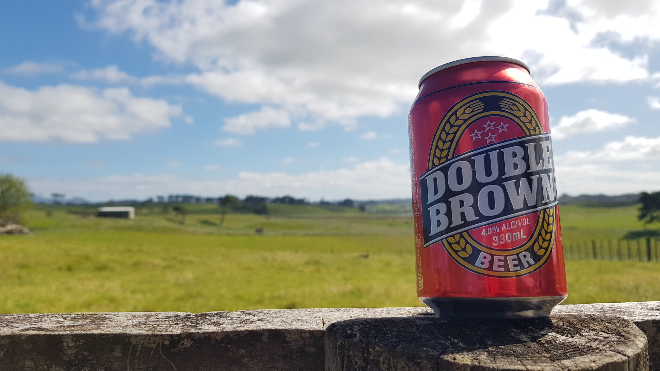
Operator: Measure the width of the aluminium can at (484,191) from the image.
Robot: I'd put it at 6.3 centimetres.
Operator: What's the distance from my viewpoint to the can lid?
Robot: The camera is 24.0 centimetres from the can lid.
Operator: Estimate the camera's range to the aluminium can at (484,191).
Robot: I'd say 21.4 centimetres.
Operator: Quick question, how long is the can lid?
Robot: 5.2 centimetres or so.
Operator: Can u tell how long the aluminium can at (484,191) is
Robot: 11.4 centimetres.
